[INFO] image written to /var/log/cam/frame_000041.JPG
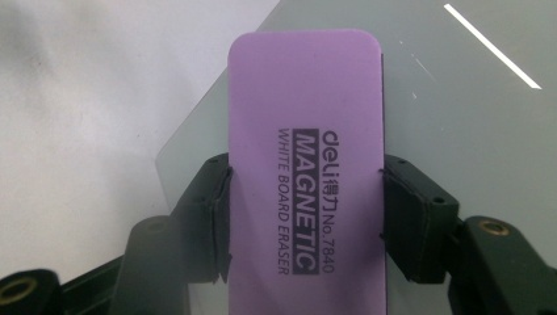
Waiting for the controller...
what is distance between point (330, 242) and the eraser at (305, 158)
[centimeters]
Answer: 2.4 centimeters
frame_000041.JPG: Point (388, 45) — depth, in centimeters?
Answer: 11.9 centimeters
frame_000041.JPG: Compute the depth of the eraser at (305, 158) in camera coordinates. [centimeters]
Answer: 8.0 centimeters
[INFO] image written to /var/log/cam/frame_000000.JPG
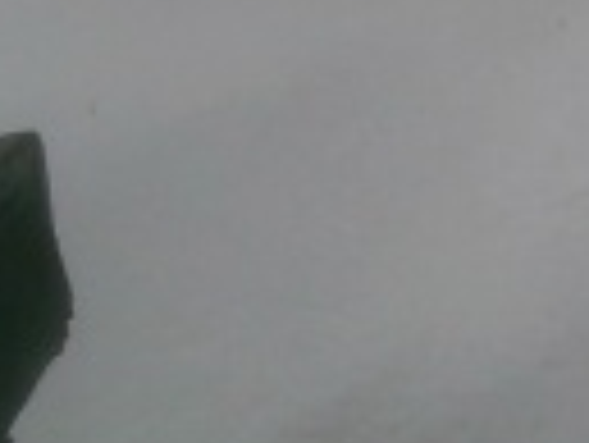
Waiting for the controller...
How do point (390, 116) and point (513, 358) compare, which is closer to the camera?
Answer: point (513, 358)
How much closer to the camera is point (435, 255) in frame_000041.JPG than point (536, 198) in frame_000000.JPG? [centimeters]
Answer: 9.9 centimeters
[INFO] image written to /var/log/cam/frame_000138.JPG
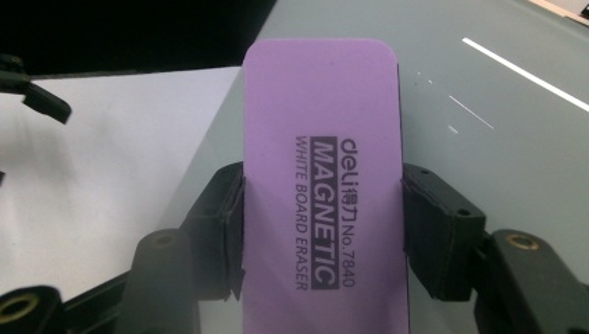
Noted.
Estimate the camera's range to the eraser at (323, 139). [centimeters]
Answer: 8.1 centimeters
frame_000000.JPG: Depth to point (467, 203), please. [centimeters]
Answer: 16.6 centimeters
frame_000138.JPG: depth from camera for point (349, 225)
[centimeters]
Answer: 7.9 centimeters
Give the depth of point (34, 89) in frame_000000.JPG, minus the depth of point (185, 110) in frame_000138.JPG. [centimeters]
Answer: -25.6 centimeters
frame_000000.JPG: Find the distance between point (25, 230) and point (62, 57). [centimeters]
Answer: 10.4 centimeters
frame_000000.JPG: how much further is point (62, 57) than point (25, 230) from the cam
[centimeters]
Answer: 9.7 centimeters
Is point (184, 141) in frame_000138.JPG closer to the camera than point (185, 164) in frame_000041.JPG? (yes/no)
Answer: no
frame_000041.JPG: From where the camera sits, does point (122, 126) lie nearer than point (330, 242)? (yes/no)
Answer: no
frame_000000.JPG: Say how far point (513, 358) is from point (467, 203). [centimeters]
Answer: 2.9 centimeters
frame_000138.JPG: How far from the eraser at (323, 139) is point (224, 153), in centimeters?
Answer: 14.6 centimeters
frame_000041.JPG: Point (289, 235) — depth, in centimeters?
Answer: 7.9 centimeters
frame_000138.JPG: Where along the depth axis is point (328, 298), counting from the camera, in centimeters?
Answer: 7.8 centimeters
